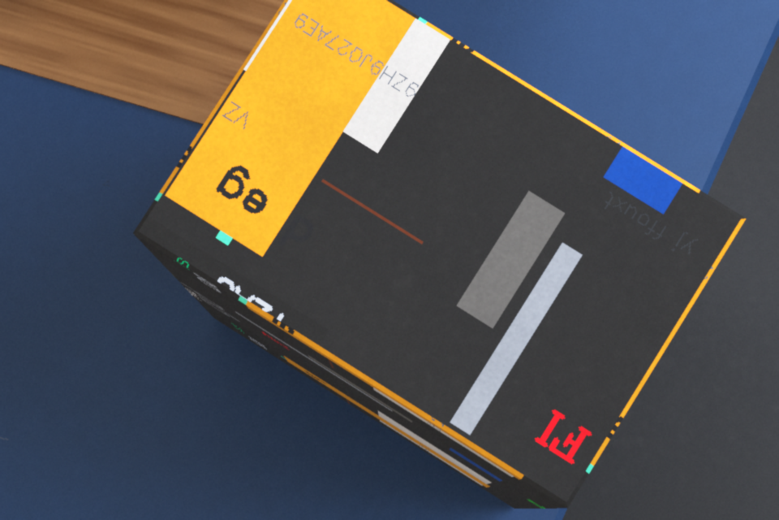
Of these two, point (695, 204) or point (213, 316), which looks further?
point (213, 316)

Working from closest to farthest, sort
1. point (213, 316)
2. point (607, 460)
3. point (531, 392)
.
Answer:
point (531, 392)
point (213, 316)
point (607, 460)

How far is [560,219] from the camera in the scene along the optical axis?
36.9 cm

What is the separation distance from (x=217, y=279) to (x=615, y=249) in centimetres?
7.2

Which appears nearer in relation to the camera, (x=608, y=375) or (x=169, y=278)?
(x=608, y=375)

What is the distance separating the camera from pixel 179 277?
0.427m

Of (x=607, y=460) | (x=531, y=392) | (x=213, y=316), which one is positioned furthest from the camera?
(x=607, y=460)

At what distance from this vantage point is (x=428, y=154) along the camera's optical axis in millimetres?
371

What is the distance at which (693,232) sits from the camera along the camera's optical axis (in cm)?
36.9

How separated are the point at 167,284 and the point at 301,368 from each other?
0.186ft

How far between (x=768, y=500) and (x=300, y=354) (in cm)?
96.0

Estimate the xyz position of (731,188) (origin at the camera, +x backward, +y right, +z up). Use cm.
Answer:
(-136.5, 22.9, 4.7)

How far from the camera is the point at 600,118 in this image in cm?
54.2

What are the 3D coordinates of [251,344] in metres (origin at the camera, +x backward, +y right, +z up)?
(-0.535, -0.036, -0.022)

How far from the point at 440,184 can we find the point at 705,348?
100.4 centimetres

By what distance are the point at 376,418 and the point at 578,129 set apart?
0.521ft

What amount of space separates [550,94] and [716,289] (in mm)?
835

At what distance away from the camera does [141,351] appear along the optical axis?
1.755 ft

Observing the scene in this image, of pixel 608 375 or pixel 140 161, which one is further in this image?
pixel 140 161

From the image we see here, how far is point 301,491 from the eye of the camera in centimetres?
53.0

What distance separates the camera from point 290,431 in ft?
1.746

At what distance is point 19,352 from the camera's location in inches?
21.06

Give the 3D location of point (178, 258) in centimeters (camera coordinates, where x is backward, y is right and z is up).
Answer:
(-36.9, -3.8, 0.0)
